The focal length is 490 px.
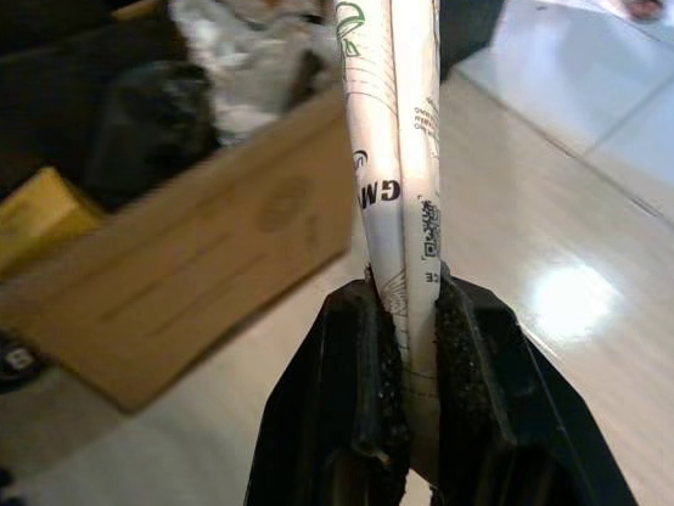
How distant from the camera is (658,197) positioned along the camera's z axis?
0.916 metres

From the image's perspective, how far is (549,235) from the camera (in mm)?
861

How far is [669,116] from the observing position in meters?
1.032

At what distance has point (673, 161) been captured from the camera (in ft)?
3.169

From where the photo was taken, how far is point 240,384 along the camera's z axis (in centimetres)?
70.5

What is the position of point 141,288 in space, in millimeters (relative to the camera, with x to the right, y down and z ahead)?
(-178, 33, 458)

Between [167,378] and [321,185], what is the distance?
32.7cm

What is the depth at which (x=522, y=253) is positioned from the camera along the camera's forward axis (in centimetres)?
83.8

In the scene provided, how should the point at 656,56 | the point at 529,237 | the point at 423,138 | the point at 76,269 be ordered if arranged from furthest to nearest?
the point at 656,56 → the point at 529,237 → the point at 76,269 → the point at 423,138

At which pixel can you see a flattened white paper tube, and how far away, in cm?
[391, 122], 8.5 cm

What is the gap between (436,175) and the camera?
0.272 ft

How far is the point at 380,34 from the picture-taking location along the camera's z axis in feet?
0.286

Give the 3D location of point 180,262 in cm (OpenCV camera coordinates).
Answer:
(-14.7, 0.9, 47.3)

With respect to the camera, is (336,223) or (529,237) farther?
(529,237)

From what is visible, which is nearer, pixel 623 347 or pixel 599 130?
pixel 623 347

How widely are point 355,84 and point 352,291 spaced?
0.037m

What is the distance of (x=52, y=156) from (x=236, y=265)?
20.8 centimetres

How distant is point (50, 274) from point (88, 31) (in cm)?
22.0
